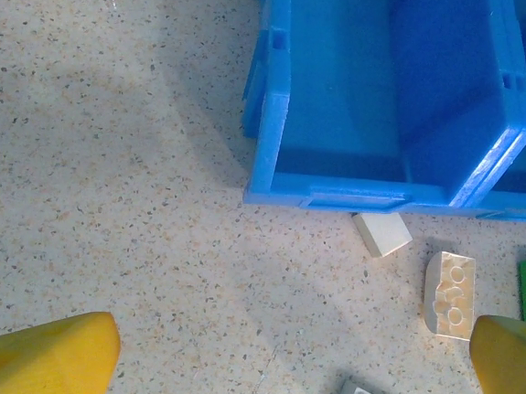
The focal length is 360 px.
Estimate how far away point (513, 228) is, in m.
0.331
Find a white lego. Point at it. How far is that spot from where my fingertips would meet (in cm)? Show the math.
Where the fingertips would meet: at (292, 334), depth ~ 9.3 cm
White lego: at (449, 282), depth ~ 27.8 cm
Ahead = object depth - fingertip depth = 27.8 - 9.3 = 18.5 cm
Right of the fingertips ~ 12.5 cm
Down from the fingertips ~ 2.7 cm
Distance = sqrt(ahead**2 + right**2 + down**2) = sqrt(18.5**2 + 12.5**2 + 2.7**2) = 22.5 cm
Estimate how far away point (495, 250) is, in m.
0.321
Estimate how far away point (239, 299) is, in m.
0.255
